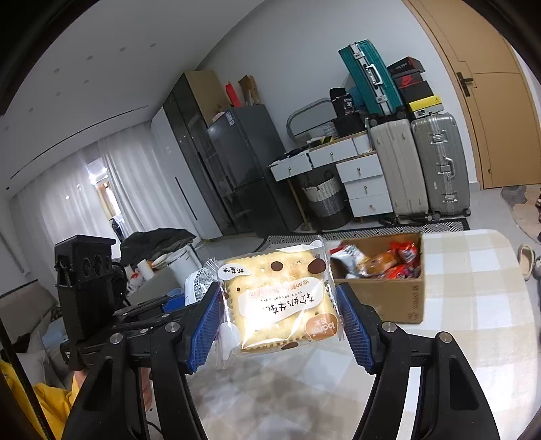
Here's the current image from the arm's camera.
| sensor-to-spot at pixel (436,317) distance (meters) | 0.29 |
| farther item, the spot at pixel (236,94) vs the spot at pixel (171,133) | spot at pixel (171,133) |
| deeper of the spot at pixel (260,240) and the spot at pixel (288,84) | spot at pixel (260,240) |
